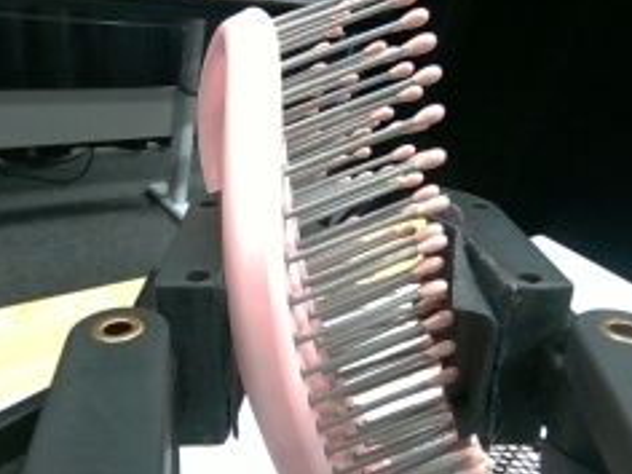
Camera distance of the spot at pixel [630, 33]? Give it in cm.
114.4 centimeters or so.
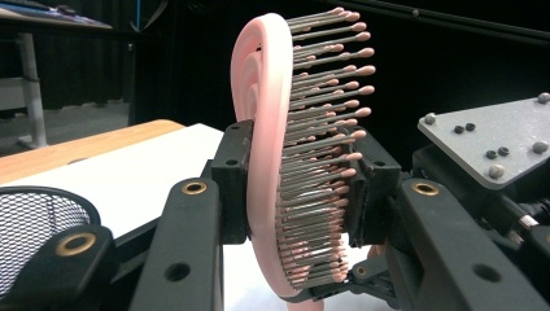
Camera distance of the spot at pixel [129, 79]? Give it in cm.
227.1 centimeters or so.
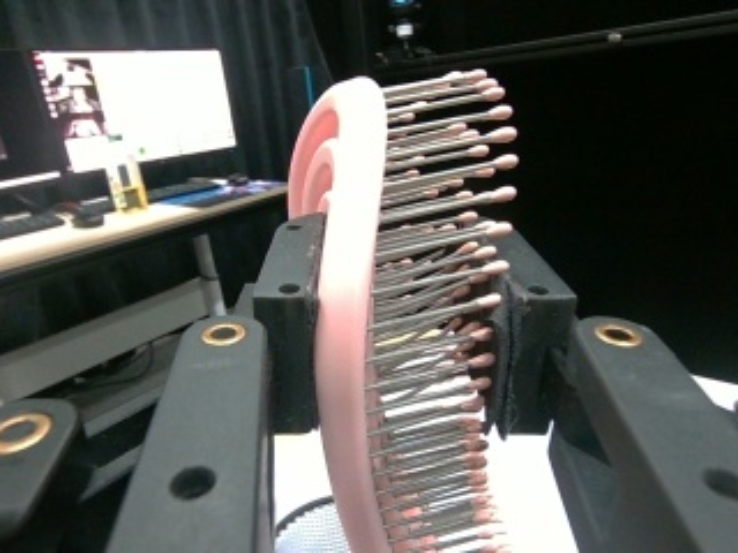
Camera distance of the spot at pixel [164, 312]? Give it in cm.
179.9 centimeters or so.
